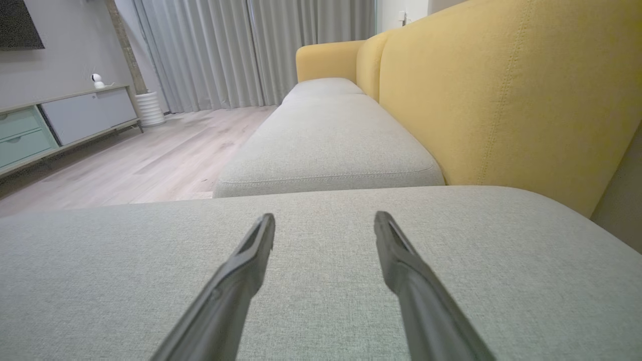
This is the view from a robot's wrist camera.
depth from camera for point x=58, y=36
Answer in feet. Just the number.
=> 7
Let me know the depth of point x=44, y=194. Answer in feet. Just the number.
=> 5
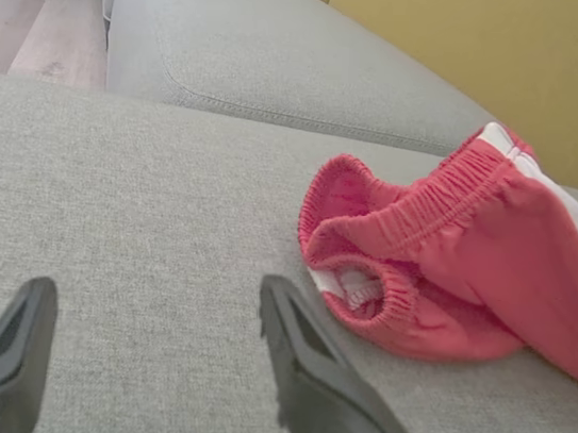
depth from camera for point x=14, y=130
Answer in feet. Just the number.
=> 1
